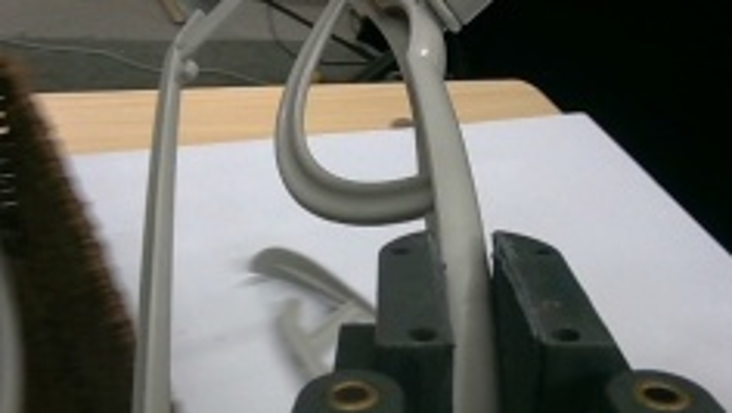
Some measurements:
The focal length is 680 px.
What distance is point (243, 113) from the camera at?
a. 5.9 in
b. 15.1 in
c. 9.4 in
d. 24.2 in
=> d
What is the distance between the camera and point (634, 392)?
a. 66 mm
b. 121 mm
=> a
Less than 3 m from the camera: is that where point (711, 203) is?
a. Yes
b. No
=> a
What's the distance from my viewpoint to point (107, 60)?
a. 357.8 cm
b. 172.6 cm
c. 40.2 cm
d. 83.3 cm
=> b
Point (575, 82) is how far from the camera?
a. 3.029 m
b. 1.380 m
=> b
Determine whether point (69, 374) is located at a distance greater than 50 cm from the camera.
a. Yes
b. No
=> b
